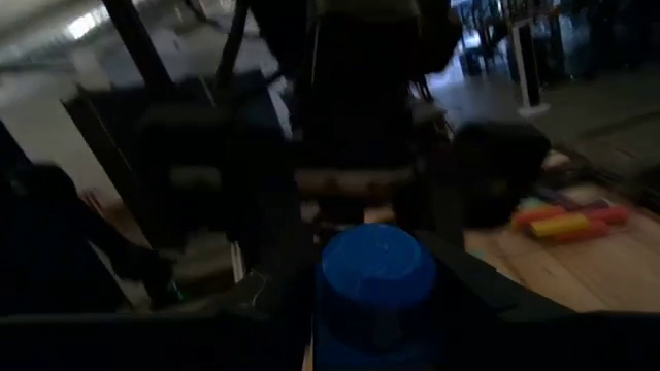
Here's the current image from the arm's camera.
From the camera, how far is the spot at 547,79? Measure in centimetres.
410.4 cm from the camera.
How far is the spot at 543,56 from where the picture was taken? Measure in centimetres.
400.8 cm from the camera.
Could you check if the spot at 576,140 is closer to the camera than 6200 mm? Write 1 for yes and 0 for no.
1
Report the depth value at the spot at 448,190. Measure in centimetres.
Somewhere near 14.7 cm.
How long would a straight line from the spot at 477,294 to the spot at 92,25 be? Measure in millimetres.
About 5450 mm apart.
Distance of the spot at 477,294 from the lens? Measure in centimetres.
Maybe 6.7 cm.
